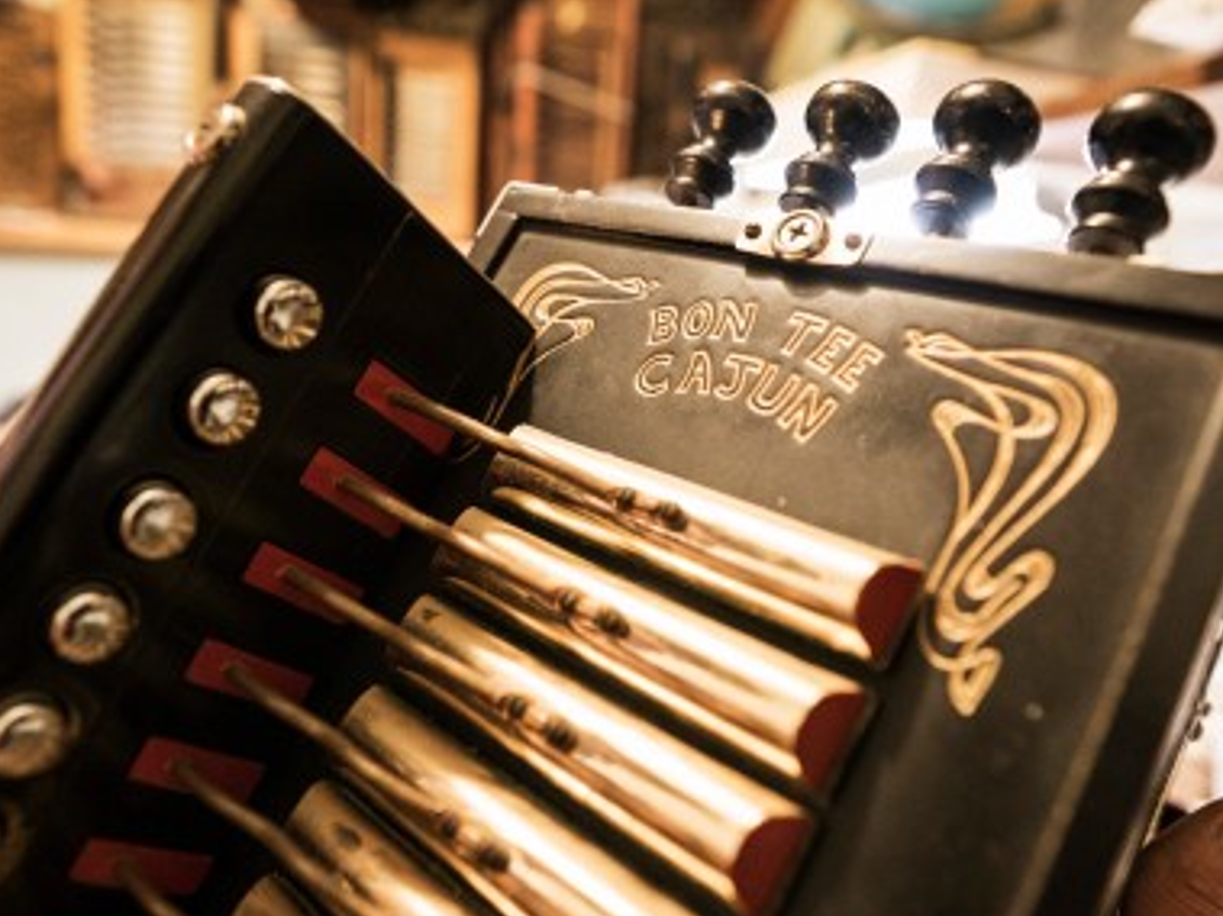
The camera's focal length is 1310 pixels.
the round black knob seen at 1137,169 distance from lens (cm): 28.7
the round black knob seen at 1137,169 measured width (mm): 23
